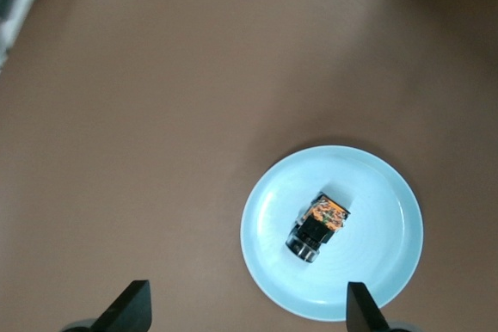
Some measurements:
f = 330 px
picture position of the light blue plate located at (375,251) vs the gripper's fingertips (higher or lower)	higher
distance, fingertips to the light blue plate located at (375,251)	22.6 cm
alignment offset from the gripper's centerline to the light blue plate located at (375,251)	12.2 cm to the right / 3.7 cm down
